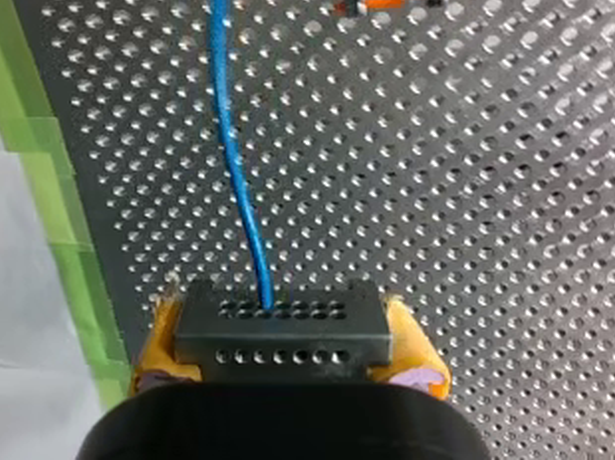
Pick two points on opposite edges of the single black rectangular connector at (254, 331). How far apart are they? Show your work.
Actual size ≈ 4.1 cm
Opposite edges: (175, 330), (389, 333)
Apparent size = √((389 − 175)² + (333 − 330)²) = 214 px
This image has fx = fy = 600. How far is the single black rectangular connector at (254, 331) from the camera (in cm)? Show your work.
Depth = focal length × actual size ÷ apparent size = 600 × 4.1 ÷ 214 = 11.5 cm
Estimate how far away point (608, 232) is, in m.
0.384
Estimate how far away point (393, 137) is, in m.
0.378
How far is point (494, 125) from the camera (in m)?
0.361
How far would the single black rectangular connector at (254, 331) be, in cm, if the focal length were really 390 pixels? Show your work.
Depth = focal length × actual size ÷ apparent size = 390 × 4.1 ÷ 214 = 7.5 cm
